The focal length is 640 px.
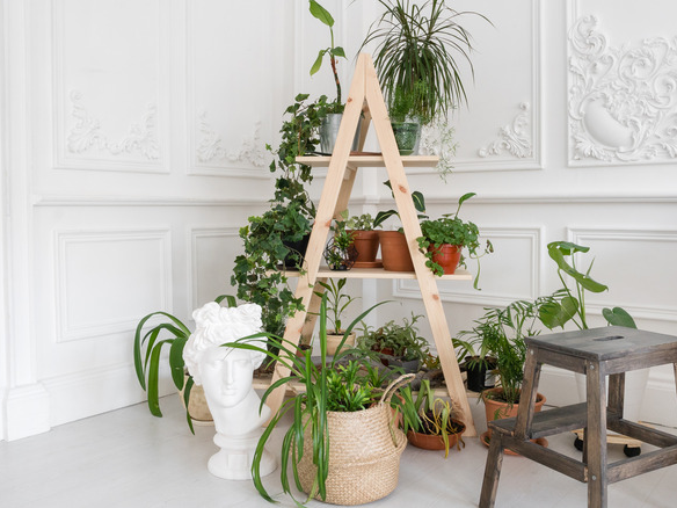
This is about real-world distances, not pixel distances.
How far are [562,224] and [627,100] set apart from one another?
57 cm

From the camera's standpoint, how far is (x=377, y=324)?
350 cm

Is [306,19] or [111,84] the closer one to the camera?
[111,84]

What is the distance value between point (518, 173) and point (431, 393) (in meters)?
1.17

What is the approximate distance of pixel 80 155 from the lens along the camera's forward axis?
2.69 meters

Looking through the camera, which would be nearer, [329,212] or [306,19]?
[329,212]

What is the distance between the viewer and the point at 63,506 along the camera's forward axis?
193 cm

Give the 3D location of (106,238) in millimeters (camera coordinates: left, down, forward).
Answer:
(1039, -70, 2812)

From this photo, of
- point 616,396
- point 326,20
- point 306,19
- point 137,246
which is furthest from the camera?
point 306,19

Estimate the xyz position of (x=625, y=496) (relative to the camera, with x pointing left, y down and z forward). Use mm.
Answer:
(-894, 759, 2050)

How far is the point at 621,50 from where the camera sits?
2736 mm

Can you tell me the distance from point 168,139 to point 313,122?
2.81 feet

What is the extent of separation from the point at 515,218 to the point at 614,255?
1.51 feet

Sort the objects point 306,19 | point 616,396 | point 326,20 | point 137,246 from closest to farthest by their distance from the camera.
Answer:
point 616,396 → point 326,20 → point 137,246 → point 306,19

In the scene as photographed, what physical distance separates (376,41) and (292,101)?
1.90ft

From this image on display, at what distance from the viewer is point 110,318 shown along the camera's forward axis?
2.86 meters

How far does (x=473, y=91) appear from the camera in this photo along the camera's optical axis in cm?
312

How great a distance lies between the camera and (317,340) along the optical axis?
301 cm

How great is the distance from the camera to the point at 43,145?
2567mm

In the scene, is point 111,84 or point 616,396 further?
point 111,84

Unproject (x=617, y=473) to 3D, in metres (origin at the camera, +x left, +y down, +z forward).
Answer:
(-0.72, 0.57, 1.71)

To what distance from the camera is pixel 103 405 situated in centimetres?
283

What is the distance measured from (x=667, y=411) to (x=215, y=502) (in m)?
1.89
